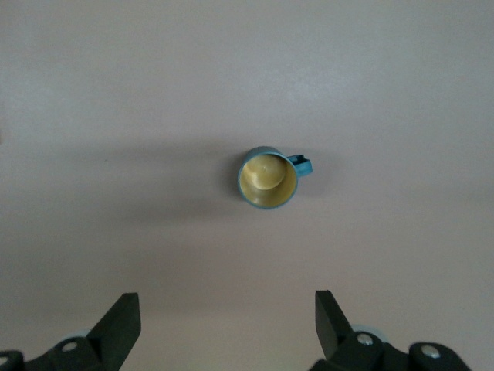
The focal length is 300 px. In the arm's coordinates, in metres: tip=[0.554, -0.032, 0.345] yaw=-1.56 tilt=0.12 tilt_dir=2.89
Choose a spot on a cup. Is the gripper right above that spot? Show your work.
Cup: pixel (270, 174)
Where the gripper would land: (246, 174)
Offset right in the image ≈ 0.040 m
Offset up in the image ≈ 0.000 m
Image right, in the arm's axes = (cos(yaw), sin(yaw)) = (cos(-1.56), sin(-1.56)) = (0.011, -1.000)
Image up, in the arm's axes = (-sin(yaw), cos(yaw)) = (1.000, 0.011)
Move = offset right × image right + offset up × image up = 0.040 × (0.011, -1.000) + 0.000 × (1.000, 0.011) = (0.000, -0.040) m
Goal = tip + move = (0.554, -0.032) + (0.000, -0.040) = (0.554, -0.072) m
Distance to move = √(0.000² + (-0.040)²) = 0.040 m
Lined up (within 0.02 m)? 0.040 ≥ 0.02, so no
